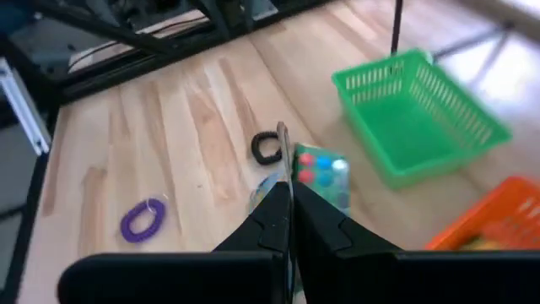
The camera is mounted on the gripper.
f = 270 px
Query: what is distance of the surface at (444,173) to the camera
Result: about 29 cm
Query: Tell me the distance from the viewpoint to the surface at (352,157).
Result: about 32 cm
Query: What's the distance to the surface at (248,17) from the camera position?
Result: about 51 cm
Query: What is the distance between the camera and the surface at (335,133)?
Result: about 35 cm
Query: Report the depth value at the surface at (107,73).
Result: about 51 cm
Query: Which is nearer to us in this shot, the surface at (175,47) or the surface at (58,263)?
Result: the surface at (58,263)
Query: I need the actual distance from the surface at (335,133) to the surface at (352,157), not the on-screen one.
Result: about 4 cm
Query: Next, the distance between the surface at (248,17) and the surface at (107,73).
Result: about 28 cm
